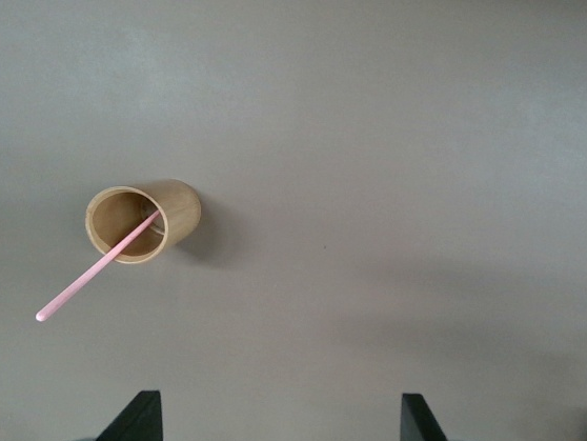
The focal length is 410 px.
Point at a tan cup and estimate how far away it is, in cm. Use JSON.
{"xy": [117, 209], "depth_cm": 47.4}
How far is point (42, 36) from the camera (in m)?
0.49
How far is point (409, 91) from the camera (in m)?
0.50
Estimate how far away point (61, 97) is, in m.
0.50
